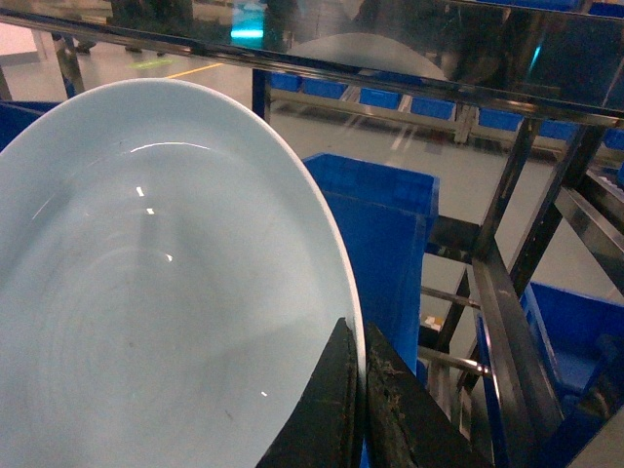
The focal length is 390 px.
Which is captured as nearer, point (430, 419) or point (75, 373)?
point (430, 419)

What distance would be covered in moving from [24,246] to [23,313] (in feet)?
0.083

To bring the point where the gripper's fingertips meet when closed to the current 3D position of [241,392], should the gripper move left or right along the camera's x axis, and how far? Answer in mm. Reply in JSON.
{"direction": "left", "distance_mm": 32}

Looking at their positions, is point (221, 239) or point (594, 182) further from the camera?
point (594, 182)

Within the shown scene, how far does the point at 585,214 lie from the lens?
73.8 centimetres

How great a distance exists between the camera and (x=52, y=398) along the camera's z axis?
0.446 feet

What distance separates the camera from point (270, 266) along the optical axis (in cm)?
11.8

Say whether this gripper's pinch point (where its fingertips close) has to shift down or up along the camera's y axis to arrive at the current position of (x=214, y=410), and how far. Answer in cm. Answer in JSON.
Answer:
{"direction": "down", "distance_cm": 2.9}

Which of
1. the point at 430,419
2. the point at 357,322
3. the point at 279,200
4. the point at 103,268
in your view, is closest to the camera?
the point at 430,419

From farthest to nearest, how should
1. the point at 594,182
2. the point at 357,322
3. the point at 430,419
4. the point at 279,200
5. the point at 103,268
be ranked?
the point at 594,182, the point at 103,268, the point at 279,200, the point at 357,322, the point at 430,419

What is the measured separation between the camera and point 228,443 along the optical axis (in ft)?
0.375

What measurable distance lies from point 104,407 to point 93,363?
1.6cm

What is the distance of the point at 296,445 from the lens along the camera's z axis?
6.2 cm

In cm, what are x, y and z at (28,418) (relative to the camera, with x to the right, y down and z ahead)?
(-9.9, 6.1, 13.4)

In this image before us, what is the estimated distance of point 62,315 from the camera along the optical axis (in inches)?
5.65

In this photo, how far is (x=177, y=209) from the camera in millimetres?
137

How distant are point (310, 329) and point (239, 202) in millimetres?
46

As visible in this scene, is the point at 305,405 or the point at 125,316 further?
the point at 125,316

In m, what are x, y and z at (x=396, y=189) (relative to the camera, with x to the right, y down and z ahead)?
(0.221, -0.147, 1.086)

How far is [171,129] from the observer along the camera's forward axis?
133mm

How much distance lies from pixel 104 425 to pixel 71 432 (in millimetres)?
12

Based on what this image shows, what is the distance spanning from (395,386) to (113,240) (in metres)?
0.118

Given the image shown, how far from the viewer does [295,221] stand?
4.43 inches

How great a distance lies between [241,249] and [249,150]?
3.1cm

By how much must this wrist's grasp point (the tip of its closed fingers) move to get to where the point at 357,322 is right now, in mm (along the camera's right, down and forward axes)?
(0, -4, -11)

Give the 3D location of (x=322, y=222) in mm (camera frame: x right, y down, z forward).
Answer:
(1, -5, 96)

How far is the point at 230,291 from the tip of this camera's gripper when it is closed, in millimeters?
44
